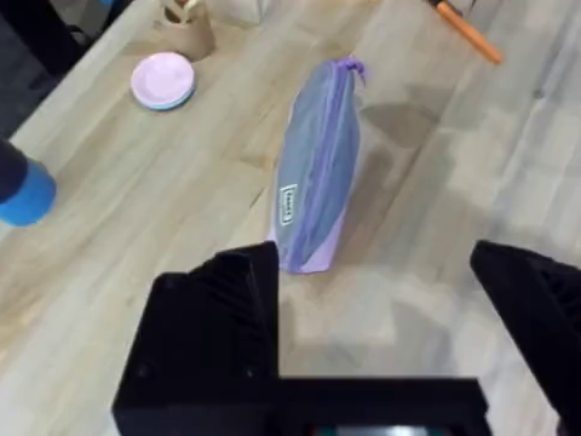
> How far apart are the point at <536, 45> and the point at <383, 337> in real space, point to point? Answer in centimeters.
Roughly 41.6 centimeters in a straight line.
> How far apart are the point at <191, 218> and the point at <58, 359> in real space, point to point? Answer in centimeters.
Roughly 19.9 centimeters in a straight line.
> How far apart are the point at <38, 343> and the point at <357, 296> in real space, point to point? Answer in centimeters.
Roughly 33.7 centimeters in a straight line.
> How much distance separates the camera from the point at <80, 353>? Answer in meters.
It's roughly 0.446 meters from the lens.
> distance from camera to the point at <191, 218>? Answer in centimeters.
It's about 49.5 centimeters away.
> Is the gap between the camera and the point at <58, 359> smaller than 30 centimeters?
no
